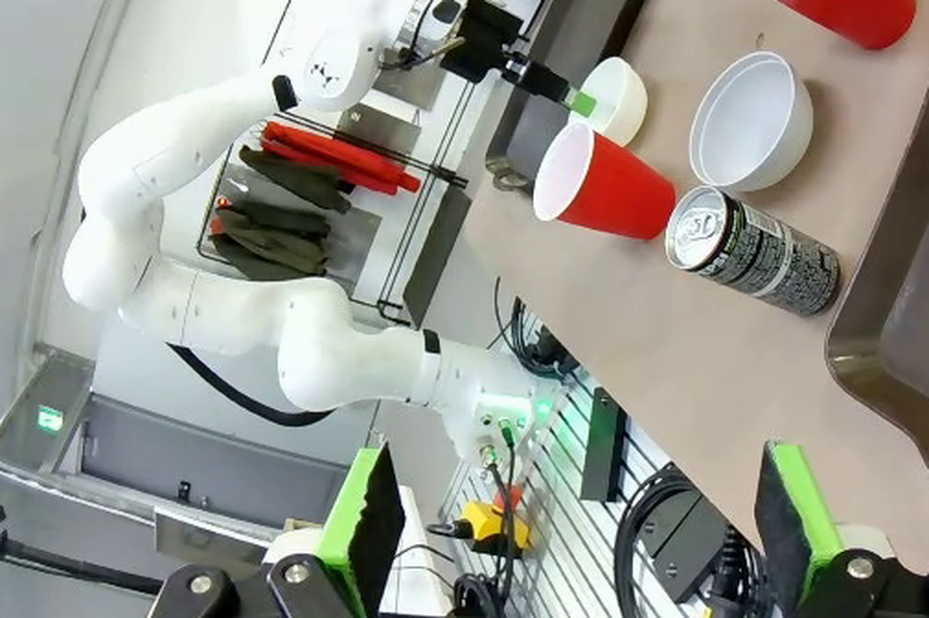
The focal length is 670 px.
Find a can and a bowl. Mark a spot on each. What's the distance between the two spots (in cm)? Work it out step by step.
Can: at (736, 245), depth: about 37.0 cm
Bowl: at (753, 120), depth: about 52.9 cm
Offset across the image: about 12.5 cm
Depth offset = 52.9 - 37.0 = 15.9 cm
Distance = sqrt(offset across the image^2 + depth offset^2) = sqrt(12.5^2 + 15.9^2) = 20.2 cm
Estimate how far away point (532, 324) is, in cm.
107.1
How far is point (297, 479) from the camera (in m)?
4.404
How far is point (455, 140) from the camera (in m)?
4.401
